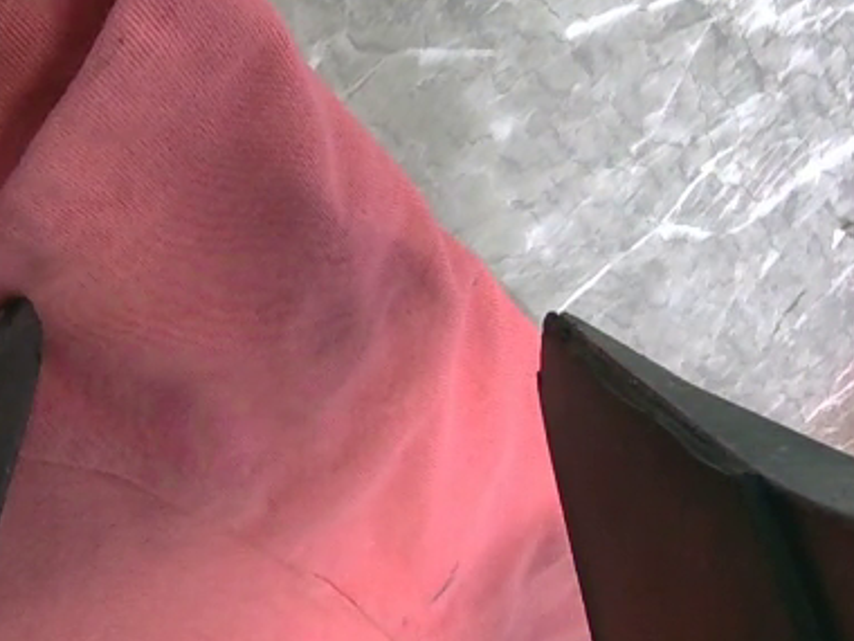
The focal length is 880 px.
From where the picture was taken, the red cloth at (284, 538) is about 20.4 cm away.
